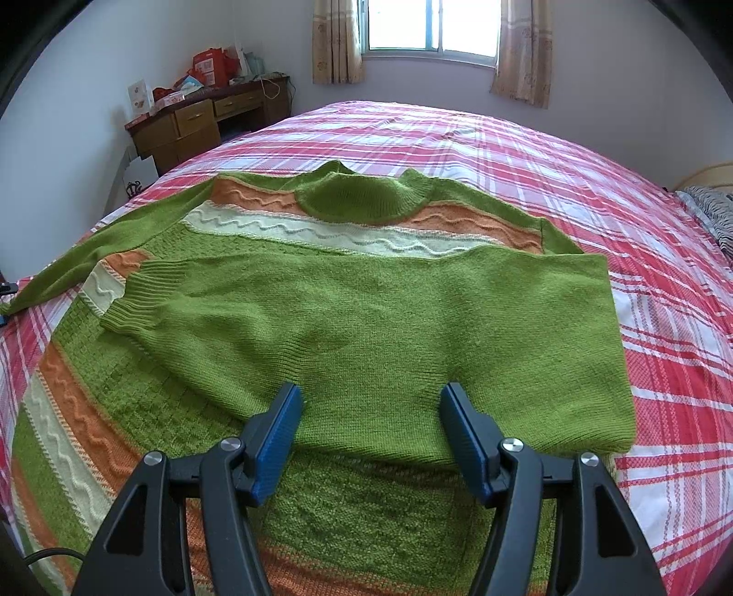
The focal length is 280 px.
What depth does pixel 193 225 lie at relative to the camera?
0.22 metres

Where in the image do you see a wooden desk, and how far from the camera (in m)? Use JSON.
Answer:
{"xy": [201, 123], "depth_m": 1.107}

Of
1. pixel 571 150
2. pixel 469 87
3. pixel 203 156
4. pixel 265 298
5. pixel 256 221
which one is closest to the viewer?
pixel 265 298

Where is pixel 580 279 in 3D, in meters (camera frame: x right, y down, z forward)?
(0.147, -0.025, 0.154)

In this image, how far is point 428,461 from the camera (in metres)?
0.09

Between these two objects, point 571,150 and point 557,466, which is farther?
point 571,150

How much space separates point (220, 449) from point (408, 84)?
2.13 metres

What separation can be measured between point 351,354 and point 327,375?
1.4cm

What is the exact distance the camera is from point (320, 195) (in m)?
0.23

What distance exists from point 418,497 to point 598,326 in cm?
14.0

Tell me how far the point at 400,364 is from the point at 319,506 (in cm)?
6.7

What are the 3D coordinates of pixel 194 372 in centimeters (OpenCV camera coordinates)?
(-8.6, 2.8, 11.6)

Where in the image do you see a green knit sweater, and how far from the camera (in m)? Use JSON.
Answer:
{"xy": [366, 302], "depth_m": 0.147}

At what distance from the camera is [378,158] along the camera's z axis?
0.34 meters

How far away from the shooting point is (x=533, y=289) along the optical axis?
0.492 feet

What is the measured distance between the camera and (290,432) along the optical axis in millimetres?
95

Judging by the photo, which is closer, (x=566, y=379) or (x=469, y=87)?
(x=566, y=379)

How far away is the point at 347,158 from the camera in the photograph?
34.4cm

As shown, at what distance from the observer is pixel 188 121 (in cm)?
102.6

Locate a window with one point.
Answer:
[430,27]
